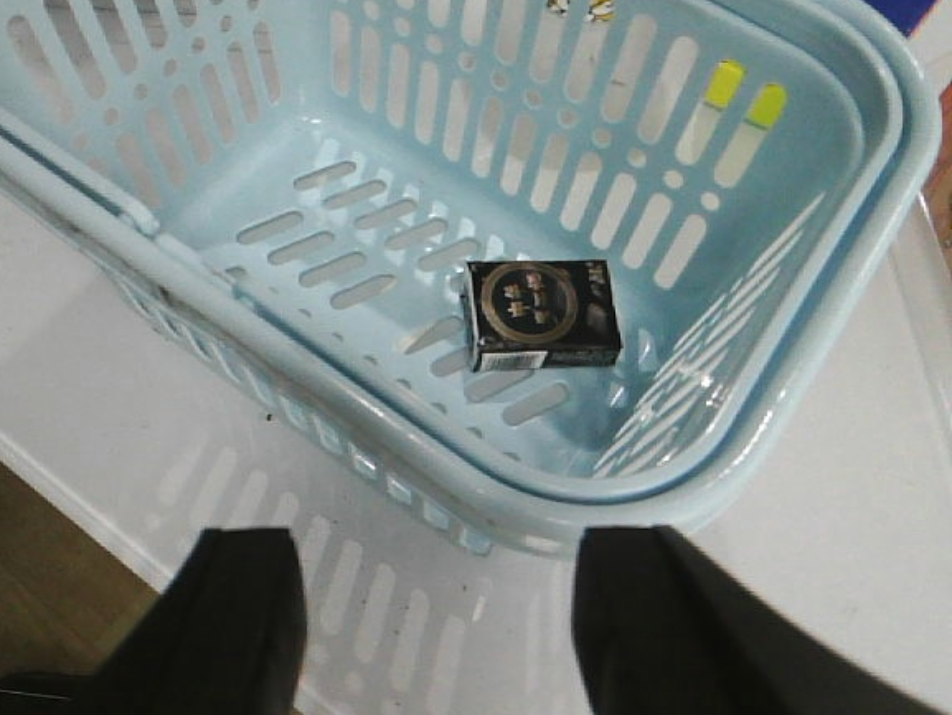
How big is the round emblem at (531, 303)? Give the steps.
Real span ≈ 4.7 cm
Opposite edges: (482, 303), (576, 303)
Span in the image = 576 − 482 = 94 px
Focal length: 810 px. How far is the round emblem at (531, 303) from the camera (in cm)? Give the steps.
Distance from the camera = focal length × real span / span in the image = 810 × 4.7 / 94 = 40.5 cm
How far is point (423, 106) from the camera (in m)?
0.431
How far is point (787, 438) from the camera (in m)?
0.415
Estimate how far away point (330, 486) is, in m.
0.394
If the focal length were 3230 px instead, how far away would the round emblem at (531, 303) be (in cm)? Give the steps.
Distance from the camera = focal length × real span / span in the image = 3230 × 4.7 / 94 = 161.5 cm
